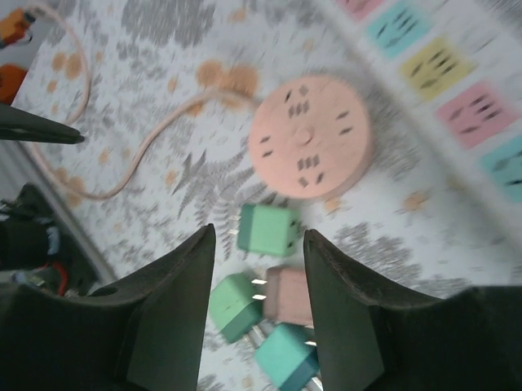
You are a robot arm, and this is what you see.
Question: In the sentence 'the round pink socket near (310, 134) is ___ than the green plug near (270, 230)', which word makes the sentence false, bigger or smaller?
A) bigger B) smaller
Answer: B

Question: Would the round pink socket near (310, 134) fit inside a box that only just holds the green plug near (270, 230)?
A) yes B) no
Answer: B

